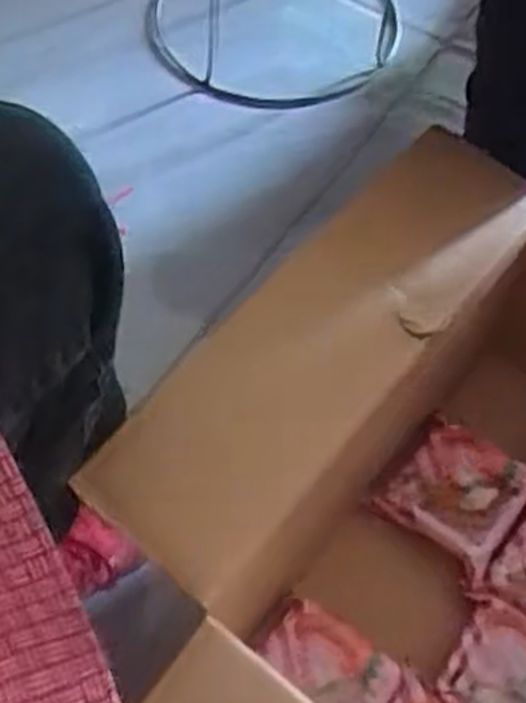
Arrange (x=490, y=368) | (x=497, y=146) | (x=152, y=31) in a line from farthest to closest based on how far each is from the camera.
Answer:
(x=152, y=31) > (x=490, y=368) > (x=497, y=146)

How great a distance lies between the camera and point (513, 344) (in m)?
0.812

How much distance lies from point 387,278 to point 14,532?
329mm

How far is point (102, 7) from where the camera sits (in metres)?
1.134

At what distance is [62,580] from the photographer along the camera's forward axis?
1.466 ft

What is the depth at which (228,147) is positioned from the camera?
1023 mm

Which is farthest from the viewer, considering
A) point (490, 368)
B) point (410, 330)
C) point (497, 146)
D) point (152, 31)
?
point (152, 31)

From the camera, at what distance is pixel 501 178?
71.5 cm

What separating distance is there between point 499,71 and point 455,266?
0.551 feet

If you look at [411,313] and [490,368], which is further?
[490,368]

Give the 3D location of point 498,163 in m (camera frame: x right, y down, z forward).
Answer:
(0.174, -0.139, 0.727)

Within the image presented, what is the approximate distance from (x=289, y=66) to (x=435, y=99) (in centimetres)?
18.0

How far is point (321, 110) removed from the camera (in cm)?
104.2

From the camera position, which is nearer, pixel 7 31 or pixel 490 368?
pixel 490 368

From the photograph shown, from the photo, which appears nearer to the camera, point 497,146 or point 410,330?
point 410,330

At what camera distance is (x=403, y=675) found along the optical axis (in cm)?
68.3

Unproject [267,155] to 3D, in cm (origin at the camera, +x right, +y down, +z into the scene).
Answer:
(0.5, -20.7, 102.5)

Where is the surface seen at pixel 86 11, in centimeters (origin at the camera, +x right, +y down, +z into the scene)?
(-20.4, -39.4, 110.4)

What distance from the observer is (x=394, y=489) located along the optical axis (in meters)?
0.762

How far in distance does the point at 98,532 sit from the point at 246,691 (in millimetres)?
204

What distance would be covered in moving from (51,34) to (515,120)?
0.610 metres

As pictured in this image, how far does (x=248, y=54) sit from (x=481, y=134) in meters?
0.424

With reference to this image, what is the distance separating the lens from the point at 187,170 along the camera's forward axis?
40.17 inches
